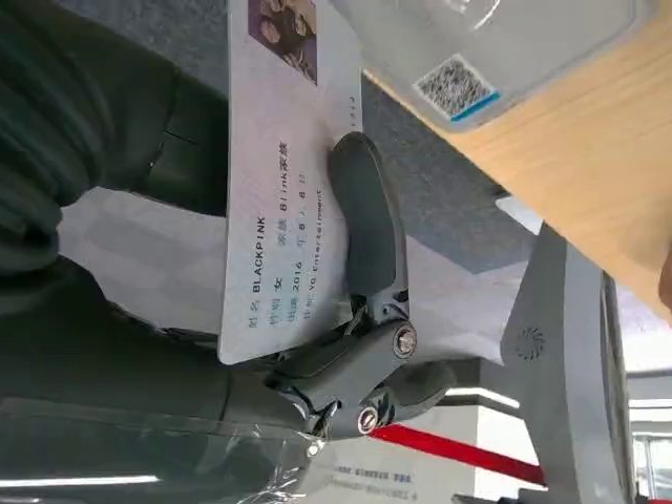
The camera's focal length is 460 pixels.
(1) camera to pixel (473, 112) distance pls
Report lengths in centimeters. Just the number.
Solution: 17.1
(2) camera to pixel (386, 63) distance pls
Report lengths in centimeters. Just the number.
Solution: 16.0
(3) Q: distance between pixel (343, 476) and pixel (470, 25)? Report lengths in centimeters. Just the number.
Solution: 429.0
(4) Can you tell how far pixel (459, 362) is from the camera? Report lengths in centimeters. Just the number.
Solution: 349.1
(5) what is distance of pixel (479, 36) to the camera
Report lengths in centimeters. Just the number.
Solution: 14.5
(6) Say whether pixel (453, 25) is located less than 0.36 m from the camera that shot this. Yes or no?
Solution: Yes.
